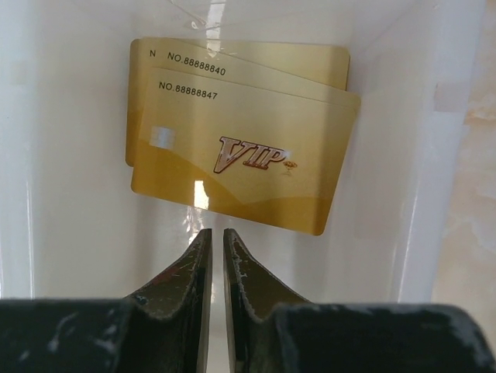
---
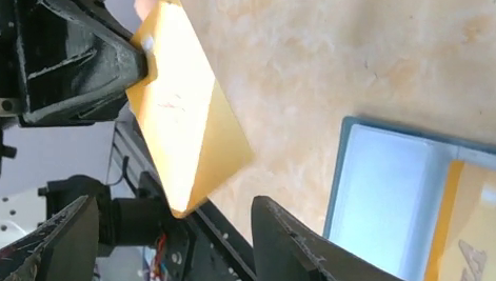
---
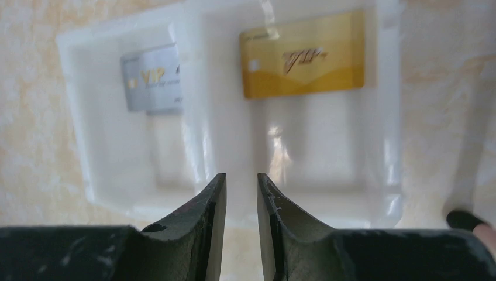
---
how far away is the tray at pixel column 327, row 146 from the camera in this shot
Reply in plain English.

Roughly 223 mm.

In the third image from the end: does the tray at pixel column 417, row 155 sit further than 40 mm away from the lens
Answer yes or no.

yes

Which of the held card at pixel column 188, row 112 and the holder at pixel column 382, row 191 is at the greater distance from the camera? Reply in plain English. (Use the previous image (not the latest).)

That's the holder.

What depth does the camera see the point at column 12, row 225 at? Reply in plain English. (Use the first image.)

I'd estimate 91 mm.

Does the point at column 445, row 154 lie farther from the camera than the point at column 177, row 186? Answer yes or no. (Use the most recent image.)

no

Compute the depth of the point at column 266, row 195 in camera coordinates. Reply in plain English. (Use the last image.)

Depth: 107 mm.

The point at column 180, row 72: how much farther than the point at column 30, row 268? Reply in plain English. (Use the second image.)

Estimated 111 mm.

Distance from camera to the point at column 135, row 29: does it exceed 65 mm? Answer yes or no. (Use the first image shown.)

yes

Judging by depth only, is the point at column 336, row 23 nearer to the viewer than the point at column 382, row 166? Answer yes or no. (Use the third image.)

no

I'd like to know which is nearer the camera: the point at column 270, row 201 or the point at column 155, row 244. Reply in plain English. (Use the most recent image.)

I'd say the point at column 155, row 244.

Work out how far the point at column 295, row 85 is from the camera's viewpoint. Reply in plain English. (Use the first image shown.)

I'd say 136 mm.

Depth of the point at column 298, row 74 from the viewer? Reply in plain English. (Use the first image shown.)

It's about 141 mm away.

